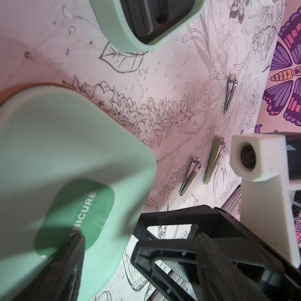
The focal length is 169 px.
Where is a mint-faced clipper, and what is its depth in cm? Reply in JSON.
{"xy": [214, 161], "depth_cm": 29.1}
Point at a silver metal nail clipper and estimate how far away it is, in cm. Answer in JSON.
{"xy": [191, 176], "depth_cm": 23.6}
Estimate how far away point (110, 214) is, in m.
0.104
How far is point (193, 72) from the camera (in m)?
0.186
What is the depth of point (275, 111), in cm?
53.5
